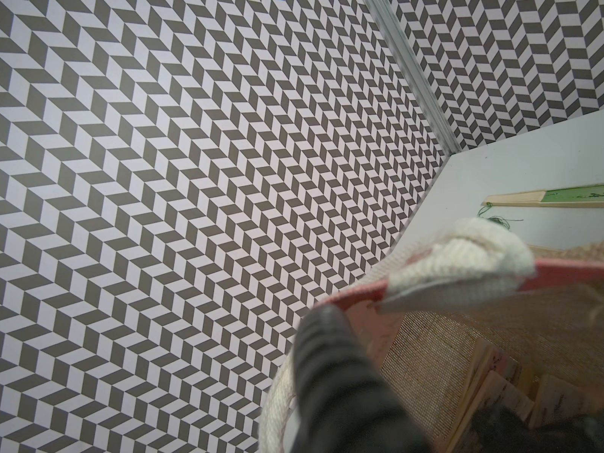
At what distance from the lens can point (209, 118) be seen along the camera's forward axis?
452 millimetres

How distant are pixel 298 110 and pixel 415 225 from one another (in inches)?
14.61

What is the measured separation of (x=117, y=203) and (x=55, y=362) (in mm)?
216

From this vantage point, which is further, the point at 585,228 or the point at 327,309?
the point at 585,228

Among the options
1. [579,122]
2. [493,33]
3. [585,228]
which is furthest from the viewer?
[493,33]

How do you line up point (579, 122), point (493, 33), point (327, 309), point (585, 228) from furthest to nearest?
point (493, 33) > point (579, 122) > point (585, 228) > point (327, 309)

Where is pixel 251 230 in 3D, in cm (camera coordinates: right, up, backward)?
(-9.1, -1.0, -48.2)

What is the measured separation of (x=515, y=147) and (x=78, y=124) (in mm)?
790

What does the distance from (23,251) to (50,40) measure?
0.847ft

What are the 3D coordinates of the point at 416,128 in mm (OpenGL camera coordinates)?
(321, 254, -697)

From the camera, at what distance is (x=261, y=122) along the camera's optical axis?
19.48 inches

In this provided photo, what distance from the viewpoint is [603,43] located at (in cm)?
43.6

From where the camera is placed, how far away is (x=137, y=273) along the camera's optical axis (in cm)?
39.9

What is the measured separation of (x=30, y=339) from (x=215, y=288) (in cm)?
23.1

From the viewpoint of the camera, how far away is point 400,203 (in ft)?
2.185

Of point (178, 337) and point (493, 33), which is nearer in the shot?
point (178, 337)

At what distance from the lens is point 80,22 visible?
37.6cm

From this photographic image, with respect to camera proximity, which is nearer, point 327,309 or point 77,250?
point 327,309

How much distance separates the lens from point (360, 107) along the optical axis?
606mm

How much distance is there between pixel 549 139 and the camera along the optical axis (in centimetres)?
48.1

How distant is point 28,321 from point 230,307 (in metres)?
0.255

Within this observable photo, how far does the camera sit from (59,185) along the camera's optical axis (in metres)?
0.362

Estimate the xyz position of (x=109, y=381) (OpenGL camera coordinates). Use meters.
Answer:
(-0.282, -0.214, -0.378)
